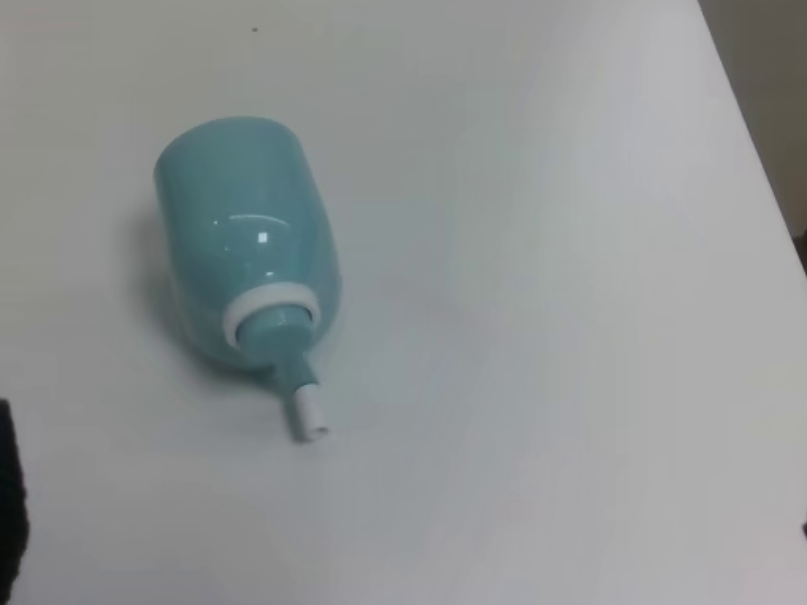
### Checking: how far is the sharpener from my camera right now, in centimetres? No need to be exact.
The depth of the sharpener is 34 cm.

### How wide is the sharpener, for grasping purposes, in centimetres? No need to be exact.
Width-wise, the sharpener comes in at 6 cm.

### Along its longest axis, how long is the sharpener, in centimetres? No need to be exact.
The span of the sharpener along its longest direction is 11 cm.

